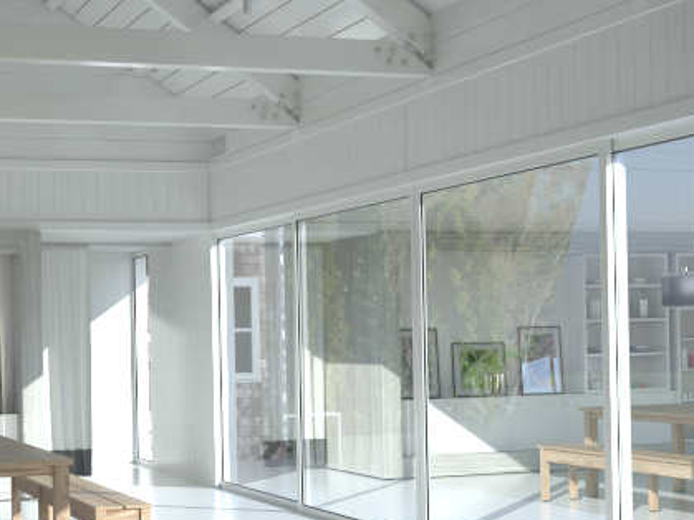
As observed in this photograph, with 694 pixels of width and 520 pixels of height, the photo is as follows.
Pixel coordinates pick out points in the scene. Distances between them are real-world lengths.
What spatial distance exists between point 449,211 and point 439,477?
1723 millimetres

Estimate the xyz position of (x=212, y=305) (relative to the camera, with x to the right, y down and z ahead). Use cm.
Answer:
(-127, 43, 1372)

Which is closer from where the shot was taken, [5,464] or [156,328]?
[5,464]

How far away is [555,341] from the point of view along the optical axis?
8.24m

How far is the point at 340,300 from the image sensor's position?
36.1 ft

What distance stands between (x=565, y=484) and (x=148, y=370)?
950 cm

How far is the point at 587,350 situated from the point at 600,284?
37 cm

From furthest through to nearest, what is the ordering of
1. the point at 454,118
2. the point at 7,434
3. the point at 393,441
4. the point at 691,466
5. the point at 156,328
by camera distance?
the point at 156,328 → the point at 7,434 → the point at 393,441 → the point at 454,118 → the point at 691,466

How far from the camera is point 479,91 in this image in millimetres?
8996

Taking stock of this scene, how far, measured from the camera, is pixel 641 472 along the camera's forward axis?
24.8 ft

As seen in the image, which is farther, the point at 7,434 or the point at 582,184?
the point at 7,434

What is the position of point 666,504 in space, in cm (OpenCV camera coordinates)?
(157, 122, 738)

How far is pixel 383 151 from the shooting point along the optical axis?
33.6ft

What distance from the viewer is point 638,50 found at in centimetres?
751

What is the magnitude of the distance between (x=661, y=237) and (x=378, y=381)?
3366 mm

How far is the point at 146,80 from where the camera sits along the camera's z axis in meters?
13.6

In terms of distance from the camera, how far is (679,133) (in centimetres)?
729

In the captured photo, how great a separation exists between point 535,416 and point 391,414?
191 cm

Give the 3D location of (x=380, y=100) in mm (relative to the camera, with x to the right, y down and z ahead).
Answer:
(220, -1102, 10267)

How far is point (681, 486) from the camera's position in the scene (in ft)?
23.9

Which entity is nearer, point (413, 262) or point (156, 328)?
point (413, 262)

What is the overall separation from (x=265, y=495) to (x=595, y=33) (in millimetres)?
6018

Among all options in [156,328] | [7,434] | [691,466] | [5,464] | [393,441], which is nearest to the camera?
[691,466]
